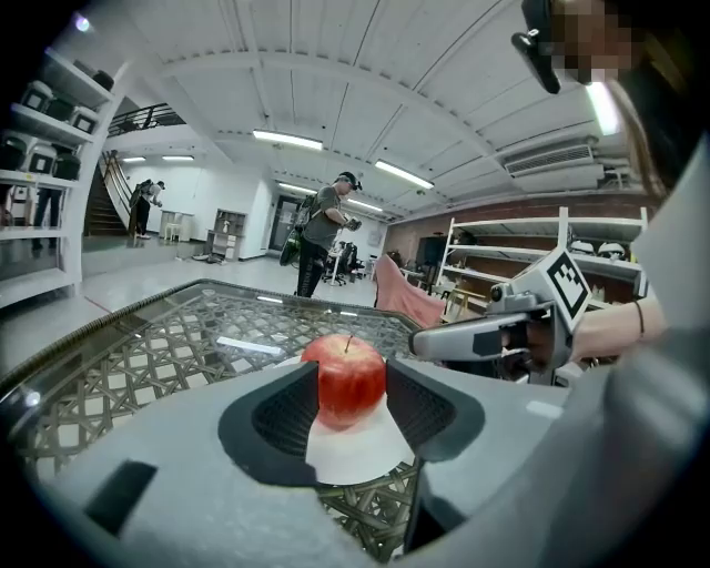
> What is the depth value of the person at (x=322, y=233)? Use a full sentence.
Seen from the camera, the person at (x=322, y=233) lies at a depth of 5.0 feet.
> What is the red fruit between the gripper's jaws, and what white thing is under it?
The red fruit is an apple, and a white sheet that looks like paper is under it.
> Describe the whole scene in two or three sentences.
A gripper is positioned around a piece of red fruit on a glass-topped table with a woven lattice pattern. Behind it is a large white room with shelves, ceiling lights and a staircase. A few people are in the room, including one standing in the middle with a backpack and a cap.
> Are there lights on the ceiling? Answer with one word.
Yes
